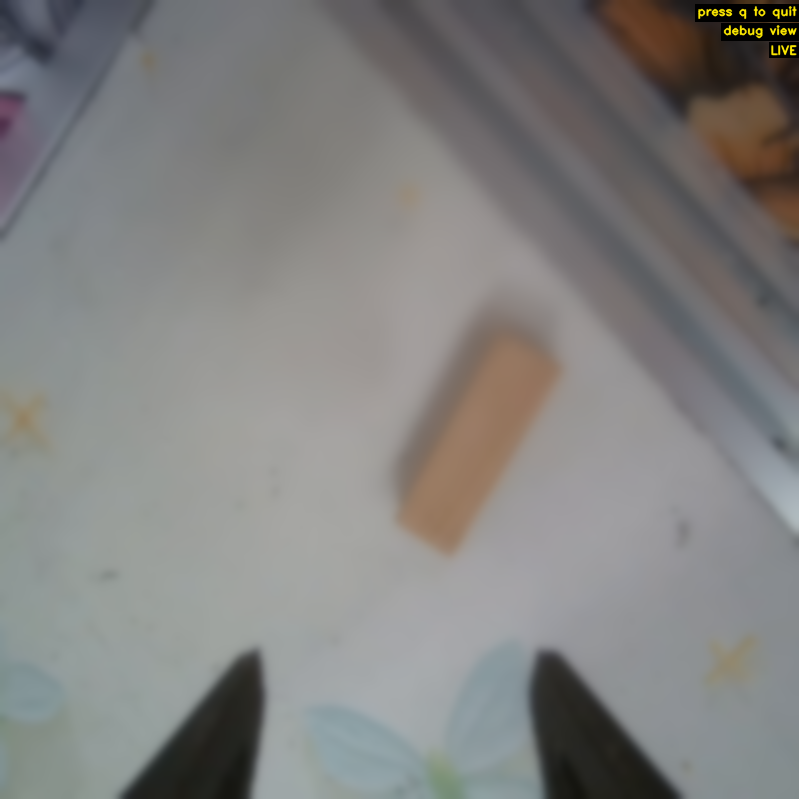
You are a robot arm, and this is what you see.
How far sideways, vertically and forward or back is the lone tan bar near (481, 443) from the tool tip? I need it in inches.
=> Right by 1.2 in, up by 0.4 in, forward by 3.1 in
